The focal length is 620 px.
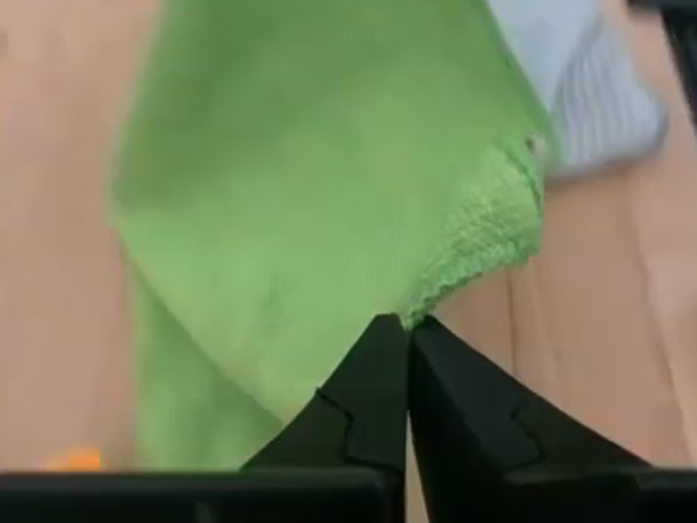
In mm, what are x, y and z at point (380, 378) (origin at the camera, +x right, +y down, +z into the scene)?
(4, 15, 80)

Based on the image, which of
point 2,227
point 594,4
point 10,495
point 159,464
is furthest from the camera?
point 594,4

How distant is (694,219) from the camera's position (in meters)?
0.29

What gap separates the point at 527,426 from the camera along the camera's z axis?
2.63 inches

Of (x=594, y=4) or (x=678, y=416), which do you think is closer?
(x=678, y=416)

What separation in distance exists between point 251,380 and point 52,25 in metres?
0.24

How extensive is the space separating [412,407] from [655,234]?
240 mm

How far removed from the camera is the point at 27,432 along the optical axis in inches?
8.85

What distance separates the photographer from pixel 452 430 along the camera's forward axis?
75 mm

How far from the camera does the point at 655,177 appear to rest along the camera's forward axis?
0.30 m

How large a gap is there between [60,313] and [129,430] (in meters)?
0.06

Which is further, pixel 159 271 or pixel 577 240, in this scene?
pixel 577 240

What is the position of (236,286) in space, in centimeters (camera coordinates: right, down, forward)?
(-3.9, 0.8, 21.5)

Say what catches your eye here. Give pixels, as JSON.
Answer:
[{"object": "green towel", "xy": [470, 263]}]

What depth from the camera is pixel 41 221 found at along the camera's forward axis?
26.7 cm

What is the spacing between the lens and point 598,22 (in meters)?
0.33

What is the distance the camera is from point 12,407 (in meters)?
0.23

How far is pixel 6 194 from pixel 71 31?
106 mm
